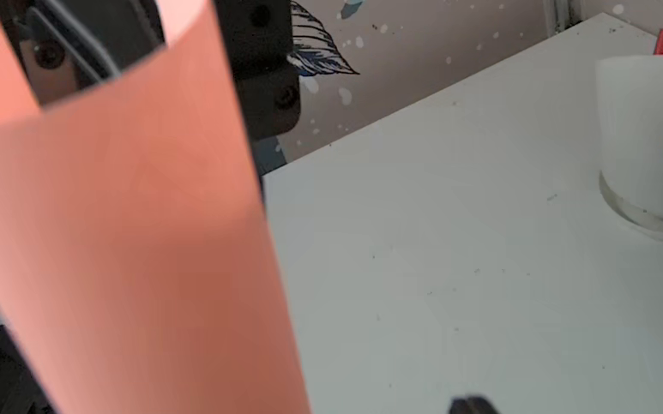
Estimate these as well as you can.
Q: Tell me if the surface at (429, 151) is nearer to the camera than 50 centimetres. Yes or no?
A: No.
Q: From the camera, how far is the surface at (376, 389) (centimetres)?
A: About 51.5 centimetres.
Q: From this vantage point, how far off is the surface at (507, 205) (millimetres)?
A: About 609 millimetres.
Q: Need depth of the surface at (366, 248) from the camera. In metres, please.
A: About 0.624 metres.
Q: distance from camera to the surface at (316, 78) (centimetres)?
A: About 79.3 centimetres.
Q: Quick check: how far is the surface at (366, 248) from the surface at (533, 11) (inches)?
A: About 18.2 inches.
